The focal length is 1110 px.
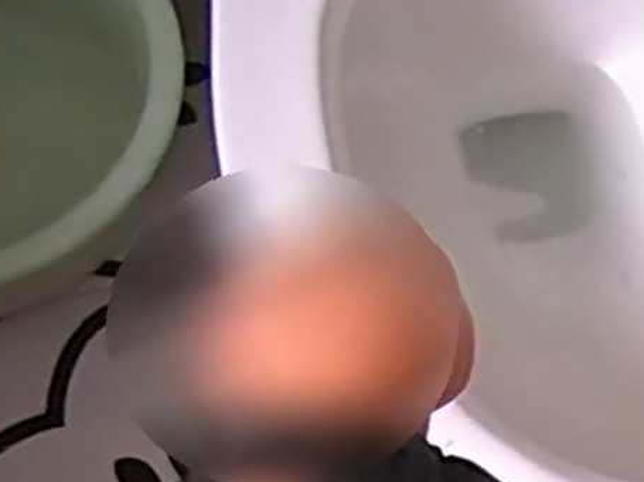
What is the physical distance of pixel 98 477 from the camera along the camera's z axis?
869mm

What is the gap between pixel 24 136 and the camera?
0.92 meters

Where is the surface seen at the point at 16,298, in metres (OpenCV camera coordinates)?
(-0.253, 0.049, 0.927)

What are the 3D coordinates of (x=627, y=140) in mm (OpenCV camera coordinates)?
(193, -63, 703)

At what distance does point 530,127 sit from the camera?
731mm

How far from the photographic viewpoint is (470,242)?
2.242 feet

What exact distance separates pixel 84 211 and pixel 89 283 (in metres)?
0.14

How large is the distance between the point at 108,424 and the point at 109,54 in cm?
30.6

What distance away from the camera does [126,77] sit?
3.115ft

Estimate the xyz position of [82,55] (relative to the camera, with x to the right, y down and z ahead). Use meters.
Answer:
(-0.195, -0.150, 0.937)

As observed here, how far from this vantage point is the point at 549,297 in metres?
0.67

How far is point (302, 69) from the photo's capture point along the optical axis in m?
0.54

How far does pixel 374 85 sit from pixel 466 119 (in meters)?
0.07

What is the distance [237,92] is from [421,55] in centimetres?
18.3

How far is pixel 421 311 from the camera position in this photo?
0.33 metres

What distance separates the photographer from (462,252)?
0.68 metres

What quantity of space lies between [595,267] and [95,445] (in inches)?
17.08

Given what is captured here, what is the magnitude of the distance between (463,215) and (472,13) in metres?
0.12
